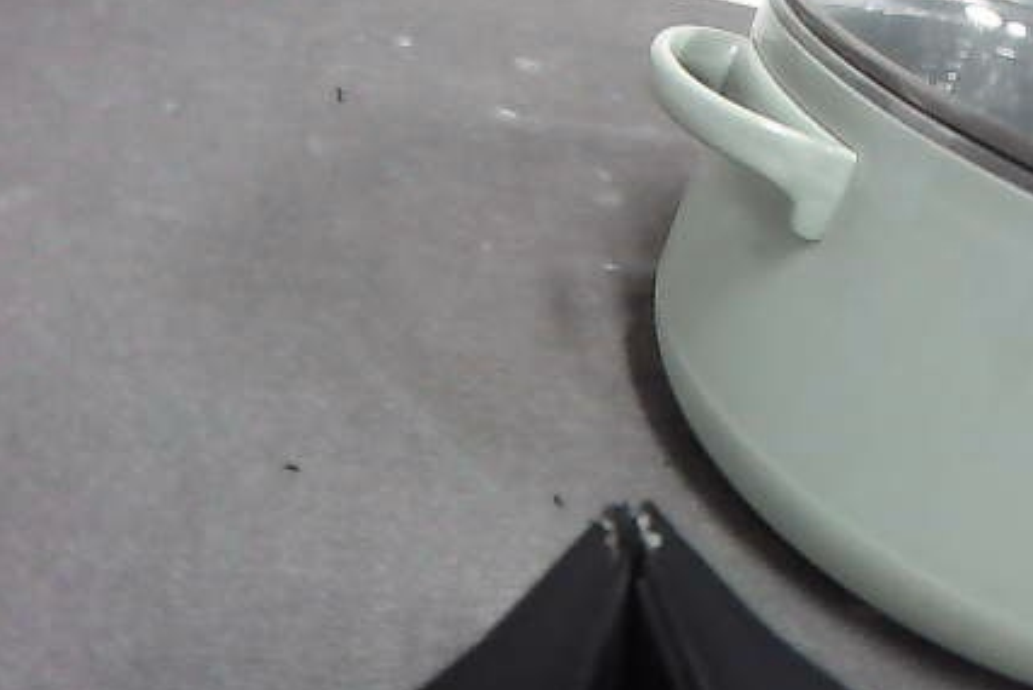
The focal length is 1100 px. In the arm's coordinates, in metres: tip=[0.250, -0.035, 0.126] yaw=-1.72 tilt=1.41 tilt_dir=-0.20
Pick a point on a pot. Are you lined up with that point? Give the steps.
Pot: pixel (1000, 393)
Spot straight below the gripper: below the picture
Offset right in the picture: about 0.093 m
Offset up in the picture: about 0.101 m
Picture right, in the arm's axes = (cos(yaw), sin(yaw)) = (cos(-1.72), sin(-1.72)) = (-0.149, -0.989)
Picture up, in the arm's axes = (-sin(yaw), cos(yaw)) = (0.989, -0.149)
Move = offset right * picture right + offset up * picture up = 0.093 * (-0.149, -0.989) + 0.101 * (0.989, -0.149) = (0.086, -0.107) m
New position = tip + move = (0.250, -0.035) + (0.086, -0.107) = (0.336, -0.142) m
Length of the move = sqrt(0.086^2 + (-0.107)^2) = 0.137 m
Lined up (within 0.02 m)? 0.137 >= 0.02, so no
